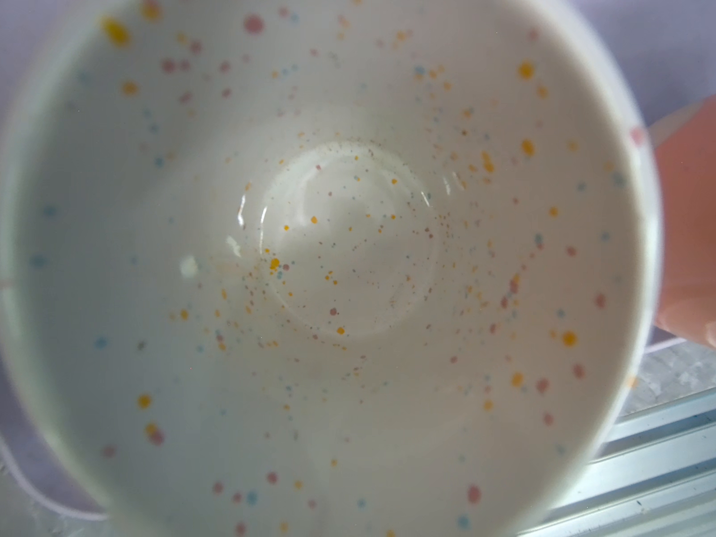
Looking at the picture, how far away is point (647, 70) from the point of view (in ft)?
0.408

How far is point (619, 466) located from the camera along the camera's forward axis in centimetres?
16.2

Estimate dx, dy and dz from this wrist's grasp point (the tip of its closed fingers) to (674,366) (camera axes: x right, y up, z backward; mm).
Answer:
(165, 0, -57)

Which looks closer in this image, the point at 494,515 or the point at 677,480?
the point at 494,515

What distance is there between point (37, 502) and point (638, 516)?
0.315m

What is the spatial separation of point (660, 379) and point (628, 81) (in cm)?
14.3

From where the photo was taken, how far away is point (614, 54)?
12.3 centimetres

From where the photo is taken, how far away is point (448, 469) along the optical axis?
6.2 centimetres

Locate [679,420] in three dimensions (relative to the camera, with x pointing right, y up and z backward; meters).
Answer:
(0.180, -0.080, -0.159)

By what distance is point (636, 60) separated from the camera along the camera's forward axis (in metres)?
0.124

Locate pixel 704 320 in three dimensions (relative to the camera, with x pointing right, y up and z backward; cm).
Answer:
(11.1, -1.6, -9.0)

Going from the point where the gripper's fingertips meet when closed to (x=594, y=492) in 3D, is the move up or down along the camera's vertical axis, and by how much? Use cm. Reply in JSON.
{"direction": "down", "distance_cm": 6.9}

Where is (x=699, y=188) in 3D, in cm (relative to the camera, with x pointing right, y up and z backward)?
(10.0, 2.2, -8.2)

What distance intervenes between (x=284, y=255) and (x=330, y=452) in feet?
0.233

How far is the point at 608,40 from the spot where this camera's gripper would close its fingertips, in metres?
0.177

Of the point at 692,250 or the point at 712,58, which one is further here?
the point at 712,58

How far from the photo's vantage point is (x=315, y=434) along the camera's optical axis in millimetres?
79

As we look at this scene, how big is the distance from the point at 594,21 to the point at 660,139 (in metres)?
0.059

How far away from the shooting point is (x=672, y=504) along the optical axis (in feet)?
0.544

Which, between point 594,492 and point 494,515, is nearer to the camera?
point 494,515

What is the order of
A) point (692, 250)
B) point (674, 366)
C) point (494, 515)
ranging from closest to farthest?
point (494, 515)
point (692, 250)
point (674, 366)

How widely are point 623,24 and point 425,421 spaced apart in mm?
172

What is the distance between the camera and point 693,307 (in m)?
0.090

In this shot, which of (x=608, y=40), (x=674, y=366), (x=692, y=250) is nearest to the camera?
(x=692, y=250)

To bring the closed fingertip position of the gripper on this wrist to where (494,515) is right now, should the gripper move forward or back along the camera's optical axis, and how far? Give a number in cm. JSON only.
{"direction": "back", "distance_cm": 4.3}

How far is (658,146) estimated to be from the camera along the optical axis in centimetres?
9.8
